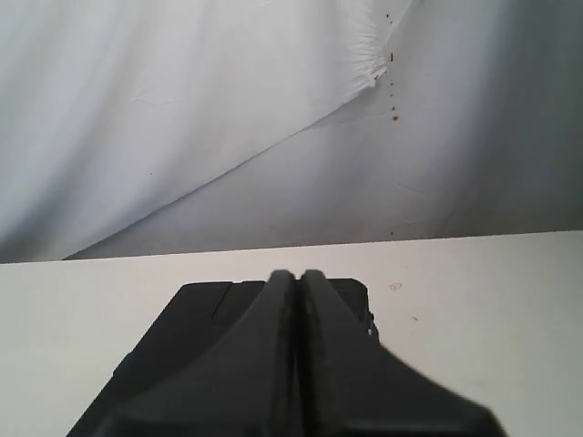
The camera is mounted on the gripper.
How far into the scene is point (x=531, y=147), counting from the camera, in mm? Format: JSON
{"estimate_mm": 884}
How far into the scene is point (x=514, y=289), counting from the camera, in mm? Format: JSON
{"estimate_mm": 539}
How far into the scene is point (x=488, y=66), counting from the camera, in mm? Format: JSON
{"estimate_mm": 833}
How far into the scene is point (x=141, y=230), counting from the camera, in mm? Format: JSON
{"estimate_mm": 986}
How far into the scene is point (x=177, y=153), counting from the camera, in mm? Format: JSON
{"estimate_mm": 913}
